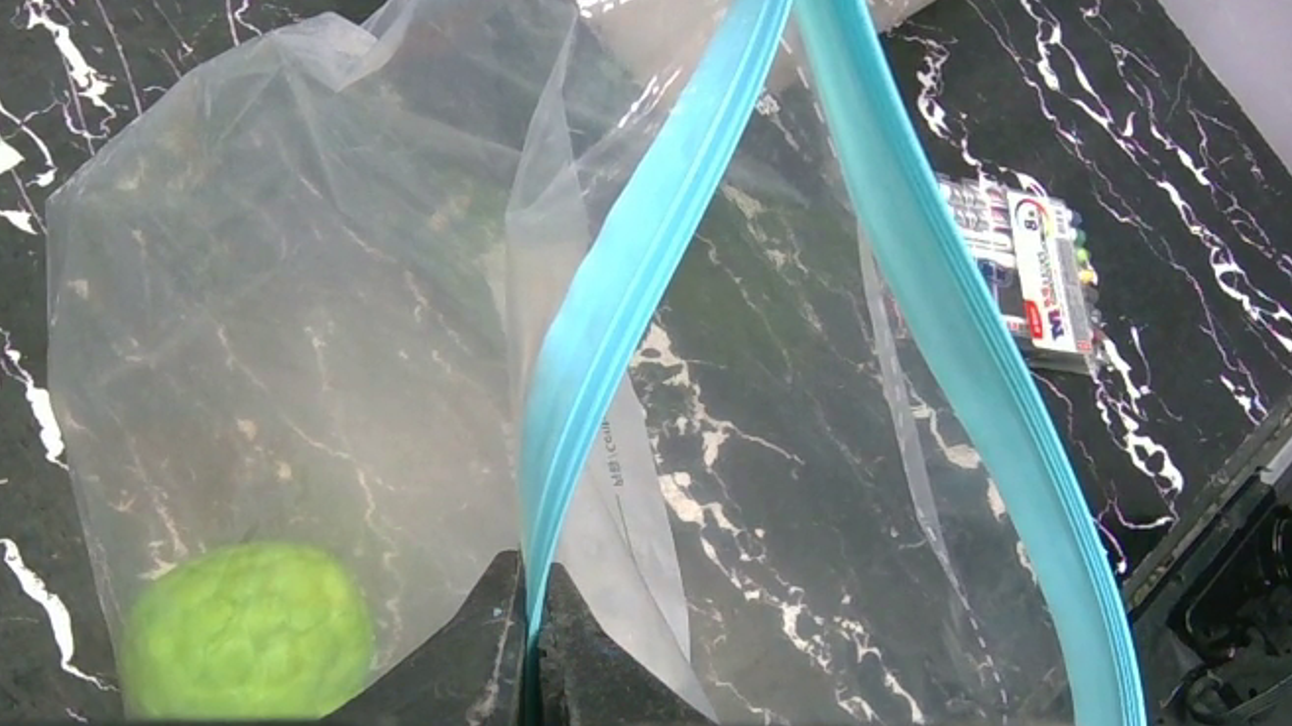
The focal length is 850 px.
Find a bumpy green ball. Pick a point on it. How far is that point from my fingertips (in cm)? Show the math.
Where the fingertips would meet: at (532, 582), depth ≈ 14.9 cm
Bumpy green ball: at (248, 628), depth ≈ 29.9 cm
Forward = object depth - fingertip depth = 29.9 - 14.9 = 15.0 cm
Right of the fingertips ≈ -10.2 cm
Down from the fingertips ≈ 3.6 cm
Straight-line distance = sqrt(forward^2 + right^2 + down^2) = sqrt(15.0^2 + (-10.2)^2 + 3.6^2) = 18.5 cm
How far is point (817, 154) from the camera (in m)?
0.446
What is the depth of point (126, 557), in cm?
30.3
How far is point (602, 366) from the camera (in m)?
0.128
